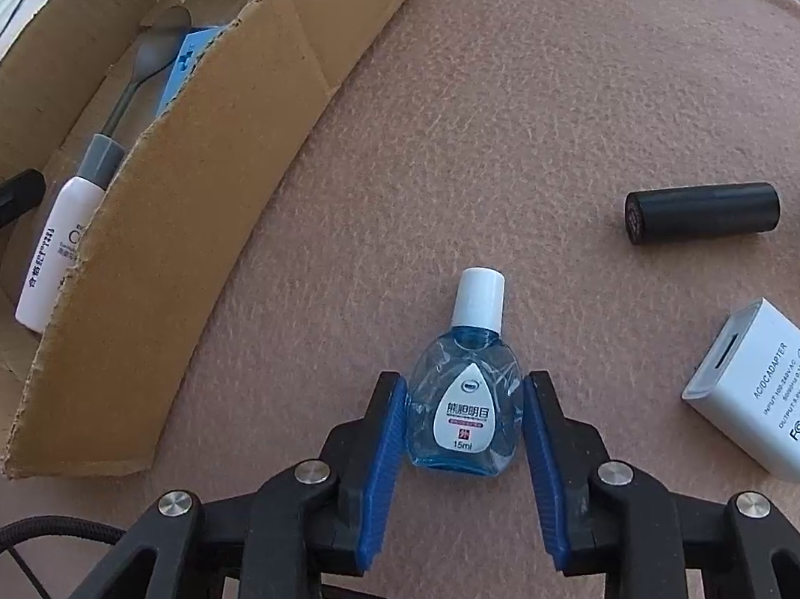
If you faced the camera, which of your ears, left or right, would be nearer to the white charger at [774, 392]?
Left.
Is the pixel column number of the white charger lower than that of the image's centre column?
No.
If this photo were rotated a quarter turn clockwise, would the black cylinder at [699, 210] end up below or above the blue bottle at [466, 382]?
Below.
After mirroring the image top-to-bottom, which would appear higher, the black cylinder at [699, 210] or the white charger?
The white charger.
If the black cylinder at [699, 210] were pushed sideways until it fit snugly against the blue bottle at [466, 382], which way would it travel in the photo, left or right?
Left.
